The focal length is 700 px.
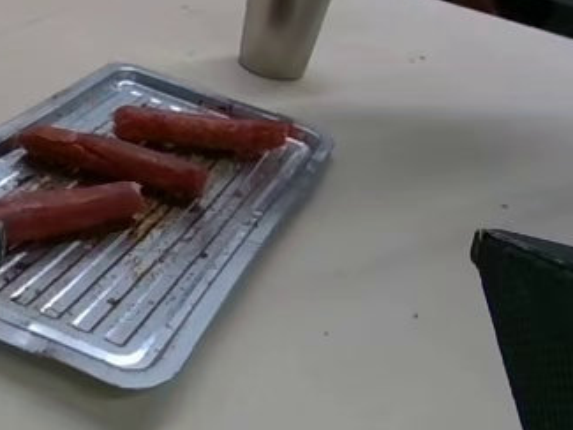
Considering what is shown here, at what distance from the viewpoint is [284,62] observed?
1.644 ft

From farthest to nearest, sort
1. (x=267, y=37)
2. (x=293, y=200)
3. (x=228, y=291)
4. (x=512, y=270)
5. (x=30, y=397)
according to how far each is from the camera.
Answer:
(x=267, y=37) > (x=293, y=200) > (x=228, y=291) > (x=30, y=397) > (x=512, y=270)

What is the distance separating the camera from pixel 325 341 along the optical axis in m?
0.272

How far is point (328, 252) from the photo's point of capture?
32.6cm

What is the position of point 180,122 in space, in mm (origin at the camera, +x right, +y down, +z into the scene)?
(-57, -49, 366)

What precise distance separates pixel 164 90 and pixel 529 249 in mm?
356

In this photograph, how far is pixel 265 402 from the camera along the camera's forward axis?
0.774 ft

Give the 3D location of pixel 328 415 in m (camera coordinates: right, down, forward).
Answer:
(0.014, 0.068, 0.240)

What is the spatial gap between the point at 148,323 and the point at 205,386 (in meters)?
0.030

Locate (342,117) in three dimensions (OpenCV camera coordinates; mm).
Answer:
(36, -65, 471)

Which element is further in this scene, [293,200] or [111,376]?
[293,200]

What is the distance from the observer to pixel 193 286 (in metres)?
0.267

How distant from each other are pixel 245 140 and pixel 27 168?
11.6cm

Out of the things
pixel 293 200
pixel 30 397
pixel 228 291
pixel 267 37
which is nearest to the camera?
pixel 30 397

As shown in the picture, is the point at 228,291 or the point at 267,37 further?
the point at 267,37

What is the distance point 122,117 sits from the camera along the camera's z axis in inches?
14.14

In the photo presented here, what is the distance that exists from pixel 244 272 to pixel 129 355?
6.8 centimetres

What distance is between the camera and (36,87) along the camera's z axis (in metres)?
0.404

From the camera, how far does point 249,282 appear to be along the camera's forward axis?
29.0 cm

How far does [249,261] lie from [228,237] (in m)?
0.022

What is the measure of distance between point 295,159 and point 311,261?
9.2 cm

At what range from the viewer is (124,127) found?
1.175ft

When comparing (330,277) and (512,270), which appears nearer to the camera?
(512,270)
